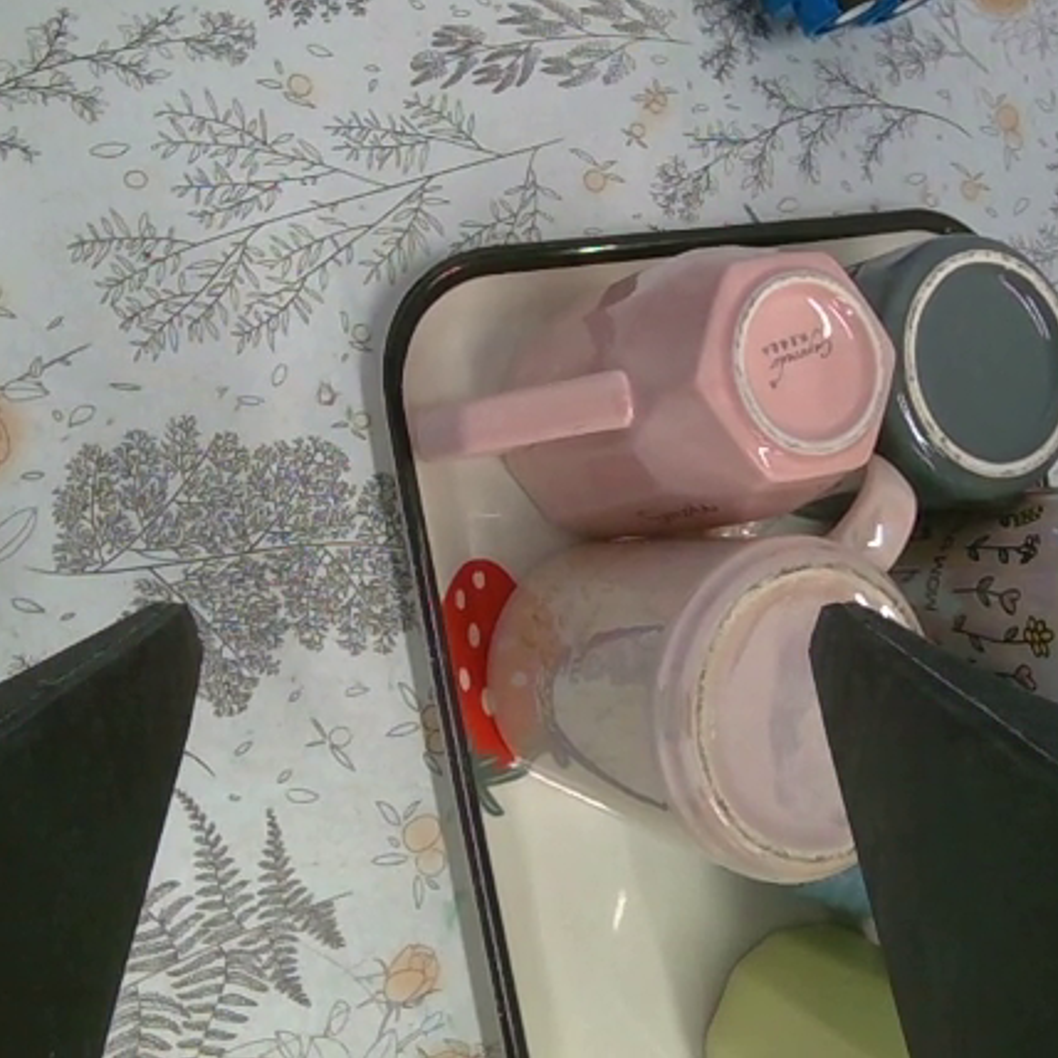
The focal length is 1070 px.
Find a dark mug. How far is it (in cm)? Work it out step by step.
Location: (970, 305)
Opposite edges: (952, 235), (993, 499)
Size in the image = sqrt((993 - 952)^2 + (499 - 235)^2) = 267 px
Real size: about 8.2 cm
Depth = focal length * real size / size in the image = 1070 * 8.2 / 267 = 32.9 cm
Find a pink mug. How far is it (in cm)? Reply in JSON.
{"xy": [685, 416], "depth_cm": 26.7}
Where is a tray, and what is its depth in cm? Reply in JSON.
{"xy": [619, 925], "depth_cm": 35.8}
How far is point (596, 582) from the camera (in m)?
0.31
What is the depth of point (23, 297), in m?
0.31
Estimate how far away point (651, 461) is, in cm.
28.3
